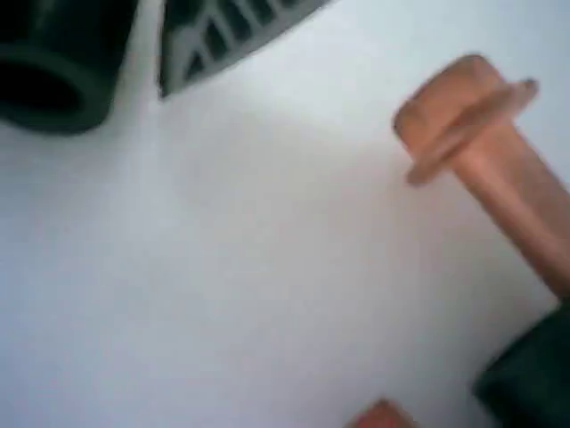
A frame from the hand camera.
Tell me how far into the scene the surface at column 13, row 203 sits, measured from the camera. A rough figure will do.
0.14 metres

